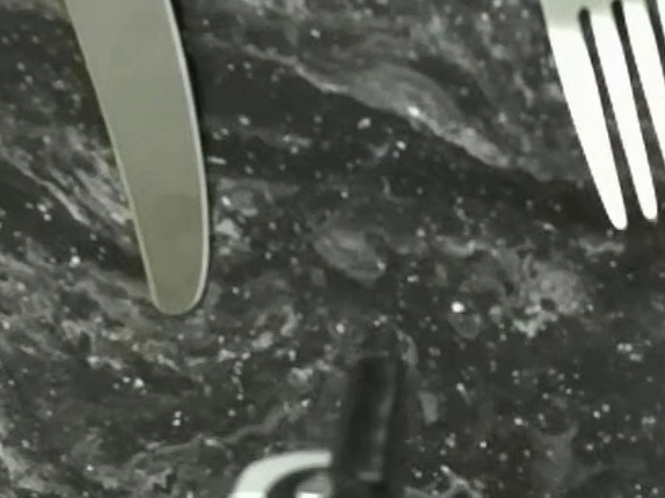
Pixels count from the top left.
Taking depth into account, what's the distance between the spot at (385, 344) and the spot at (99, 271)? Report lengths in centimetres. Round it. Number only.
6
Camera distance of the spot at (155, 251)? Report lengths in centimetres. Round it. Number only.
22
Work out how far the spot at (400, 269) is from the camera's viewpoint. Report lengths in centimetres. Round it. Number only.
21
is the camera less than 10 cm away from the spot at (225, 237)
No.
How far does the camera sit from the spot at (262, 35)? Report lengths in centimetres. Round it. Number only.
20
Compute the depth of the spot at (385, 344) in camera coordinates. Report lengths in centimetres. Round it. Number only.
21
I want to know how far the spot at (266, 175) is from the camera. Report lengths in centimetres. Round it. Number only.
21
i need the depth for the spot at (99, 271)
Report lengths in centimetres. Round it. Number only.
22
